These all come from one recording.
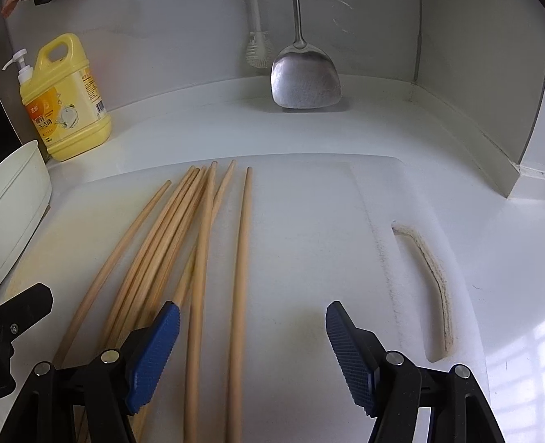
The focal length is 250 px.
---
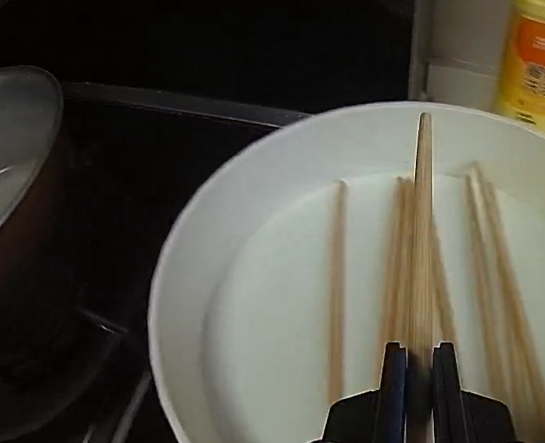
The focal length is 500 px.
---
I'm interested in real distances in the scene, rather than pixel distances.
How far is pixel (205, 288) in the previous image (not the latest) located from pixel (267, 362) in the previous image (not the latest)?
5.5 centimetres
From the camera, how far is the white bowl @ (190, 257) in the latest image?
29.5 centimetres
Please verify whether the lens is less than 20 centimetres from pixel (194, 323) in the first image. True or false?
true
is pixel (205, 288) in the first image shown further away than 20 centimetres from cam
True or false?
false
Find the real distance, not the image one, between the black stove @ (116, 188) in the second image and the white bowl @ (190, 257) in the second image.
11.8 centimetres
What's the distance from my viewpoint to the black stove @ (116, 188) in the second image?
37.5 centimetres
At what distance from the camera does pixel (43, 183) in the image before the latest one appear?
22.3 centimetres
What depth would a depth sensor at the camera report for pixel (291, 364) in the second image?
28.2 centimetres
